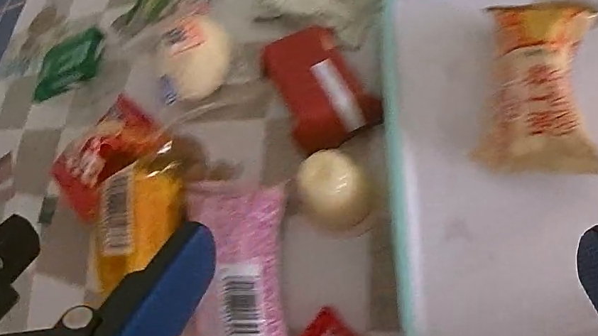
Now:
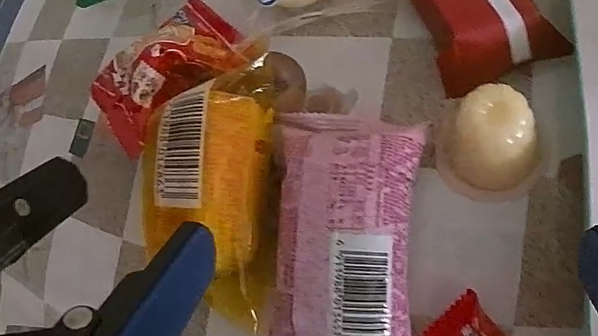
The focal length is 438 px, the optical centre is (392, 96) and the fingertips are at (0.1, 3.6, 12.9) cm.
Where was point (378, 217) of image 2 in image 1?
[248, 252]
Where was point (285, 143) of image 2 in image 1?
[188, 204]
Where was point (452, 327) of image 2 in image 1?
[317, 333]
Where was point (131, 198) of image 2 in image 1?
[88, 253]
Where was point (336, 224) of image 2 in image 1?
[221, 258]
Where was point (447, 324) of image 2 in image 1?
[314, 330]
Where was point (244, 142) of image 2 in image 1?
[160, 205]
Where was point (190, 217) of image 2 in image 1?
[126, 260]
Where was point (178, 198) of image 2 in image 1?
[117, 248]
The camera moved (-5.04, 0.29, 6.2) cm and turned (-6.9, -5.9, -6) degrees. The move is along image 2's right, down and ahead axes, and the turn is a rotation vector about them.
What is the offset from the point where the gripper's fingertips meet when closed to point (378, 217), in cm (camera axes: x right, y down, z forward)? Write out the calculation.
Match in image 1: (248, 252)
Lens distortion: too large to triangulate
Estimated depth ~ 14.4 cm
Right of the camera = (x - centre x) * depth / focal length = (378 - 392) * 14.4 / 438 = -0.5 cm
Down from the camera = (y - centre y) * depth / focal length = (217 - 96) * 14.4 / 438 = 4.0 cm
Offset = (right, down, depth) - fingertips = (-0.5, 4.0, 14.4) - (0.1, 3.6, 12.9) = (-0.6, 0.4, 1.5) cm
Between the fingers? maybe
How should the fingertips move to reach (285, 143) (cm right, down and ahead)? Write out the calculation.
Match in image 1: (188, 204)
Lens distortion: too large to triangulate
Estimated depth ~ 17.1 cm
Right of the camera = (x - centre x) * depth / focal length = (285 - 392) * 17.1 / 438 = -4.2 cm
Down from the camera = (y - centre y) * depth / focal length = (143 - 96) * 17.1 / 438 = 1.8 cm
Offset = (right, down, depth) - fingertips = (-4.2, 1.8, 17.1) - (0.1, 3.6, 12.9) = (-4.3, -1.8, 4.2) cm
Between the fingers? no
